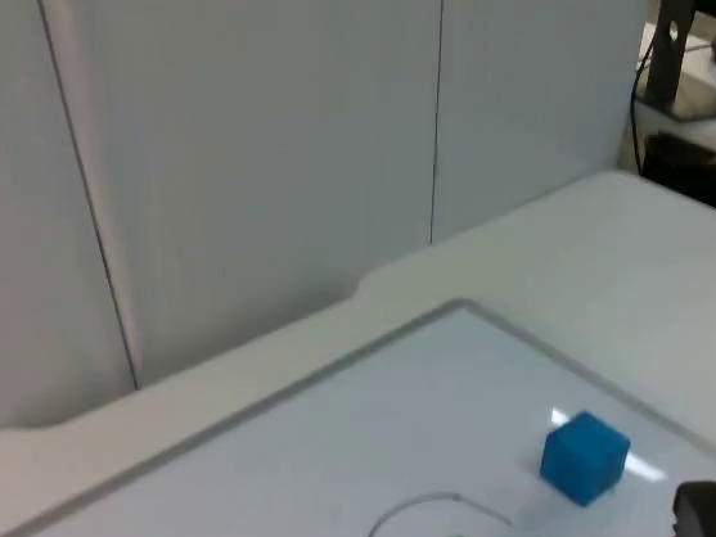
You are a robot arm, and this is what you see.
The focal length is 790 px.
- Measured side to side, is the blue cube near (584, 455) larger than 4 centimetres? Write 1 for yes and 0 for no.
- 1
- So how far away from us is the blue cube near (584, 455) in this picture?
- 24.4 inches
